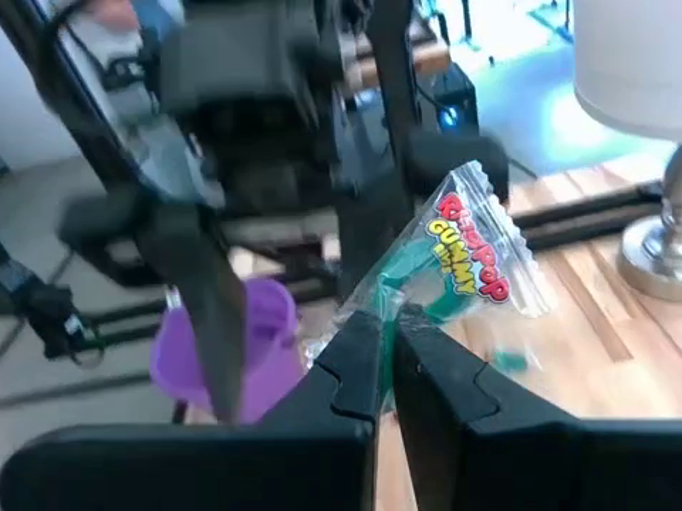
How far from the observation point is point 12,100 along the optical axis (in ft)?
13.631

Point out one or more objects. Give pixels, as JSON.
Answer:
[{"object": "clear gummy packet", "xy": [463, 263]}]

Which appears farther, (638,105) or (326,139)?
(638,105)

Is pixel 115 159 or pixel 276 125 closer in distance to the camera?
pixel 276 125

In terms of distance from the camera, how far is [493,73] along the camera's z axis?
10.482 feet

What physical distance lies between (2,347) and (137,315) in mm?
2176

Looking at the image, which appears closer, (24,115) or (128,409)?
(128,409)

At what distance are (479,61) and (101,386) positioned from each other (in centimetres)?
307.9

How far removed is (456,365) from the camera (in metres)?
0.074

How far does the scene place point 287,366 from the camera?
1.633 ft

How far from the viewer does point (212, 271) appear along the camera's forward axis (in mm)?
185

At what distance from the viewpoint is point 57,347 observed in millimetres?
744

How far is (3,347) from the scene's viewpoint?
7.888ft

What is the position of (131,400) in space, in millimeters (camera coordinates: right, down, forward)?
(-832, 579, 1851)

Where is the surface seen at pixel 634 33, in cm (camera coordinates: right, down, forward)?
(23.1, -17.5, 35.4)

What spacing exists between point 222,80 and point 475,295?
0.342 feet

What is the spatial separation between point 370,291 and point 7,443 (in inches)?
91.08

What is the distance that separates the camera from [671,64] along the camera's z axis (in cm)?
34.7
